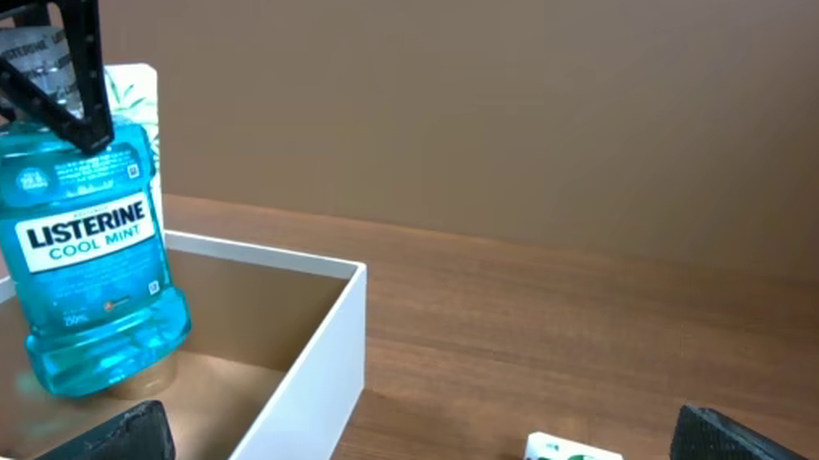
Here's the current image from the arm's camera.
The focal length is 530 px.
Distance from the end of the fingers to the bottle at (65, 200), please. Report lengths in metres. The bottle at (65, 200) is 0.217 m away.
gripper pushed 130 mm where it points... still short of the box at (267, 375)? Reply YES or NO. YES
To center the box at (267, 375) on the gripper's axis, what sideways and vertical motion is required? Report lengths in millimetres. Shift 124 mm left and 179 mm down.
